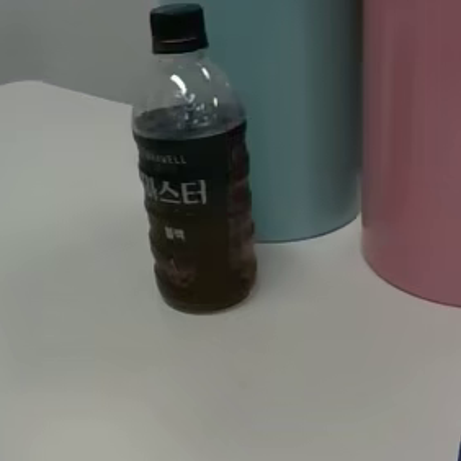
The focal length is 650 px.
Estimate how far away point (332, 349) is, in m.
0.377
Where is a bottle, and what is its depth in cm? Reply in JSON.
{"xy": [188, 131], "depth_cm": 35.4}
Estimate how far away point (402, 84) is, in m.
0.356
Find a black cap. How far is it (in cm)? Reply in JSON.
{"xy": [177, 26], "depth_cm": 34.1}
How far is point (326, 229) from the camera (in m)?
0.495
